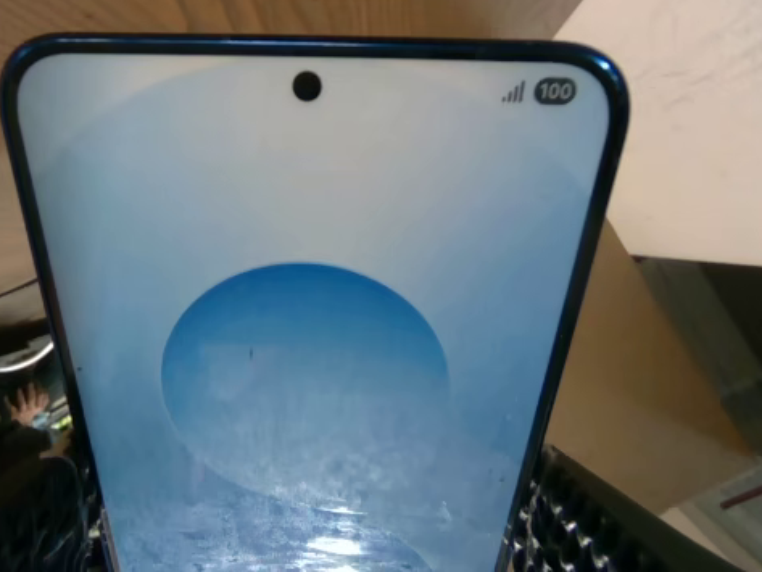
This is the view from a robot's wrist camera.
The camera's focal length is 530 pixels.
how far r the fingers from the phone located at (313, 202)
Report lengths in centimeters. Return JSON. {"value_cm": 5.1}
